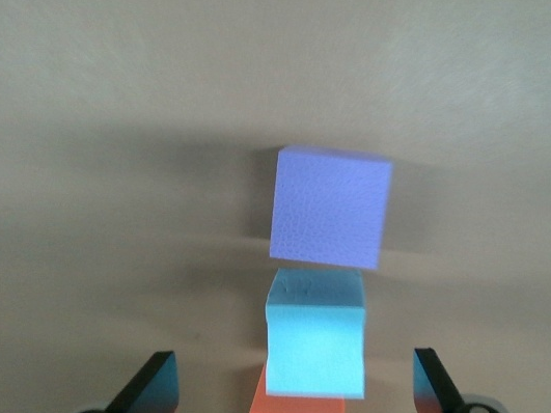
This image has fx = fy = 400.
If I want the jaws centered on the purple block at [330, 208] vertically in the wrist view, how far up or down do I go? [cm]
up by 5.4 centimeters
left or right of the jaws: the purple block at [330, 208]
right
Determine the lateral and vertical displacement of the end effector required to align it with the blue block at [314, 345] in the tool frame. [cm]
right by 0.7 centimeters and down by 2.1 centimeters
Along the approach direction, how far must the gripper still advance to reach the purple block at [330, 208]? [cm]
6.4 centimeters
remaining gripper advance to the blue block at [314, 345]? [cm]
5.6 centimeters
